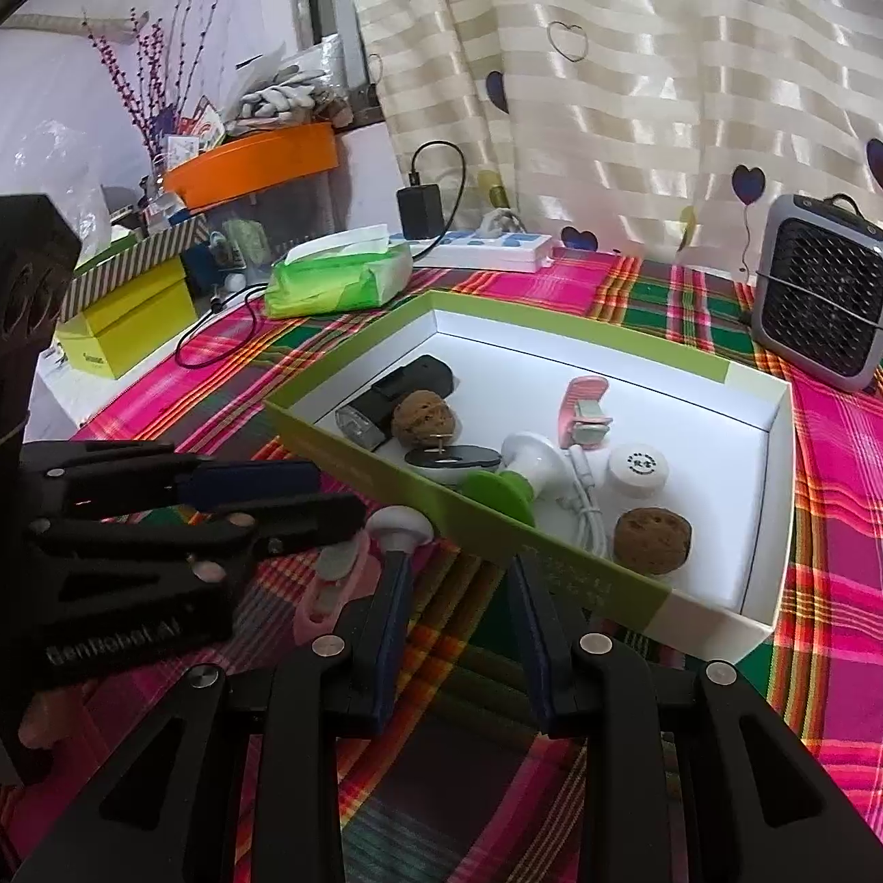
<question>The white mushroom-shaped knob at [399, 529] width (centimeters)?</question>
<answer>2.0cm</answer>
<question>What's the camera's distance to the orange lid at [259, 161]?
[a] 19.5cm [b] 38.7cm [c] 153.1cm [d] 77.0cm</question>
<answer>b</answer>
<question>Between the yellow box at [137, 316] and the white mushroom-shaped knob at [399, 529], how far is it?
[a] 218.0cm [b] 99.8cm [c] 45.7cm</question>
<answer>c</answer>
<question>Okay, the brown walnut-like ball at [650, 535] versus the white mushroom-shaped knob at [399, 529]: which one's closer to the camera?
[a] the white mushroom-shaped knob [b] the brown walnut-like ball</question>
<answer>b</answer>
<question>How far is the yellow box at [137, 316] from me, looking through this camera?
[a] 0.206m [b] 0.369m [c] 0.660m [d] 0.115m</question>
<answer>b</answer>
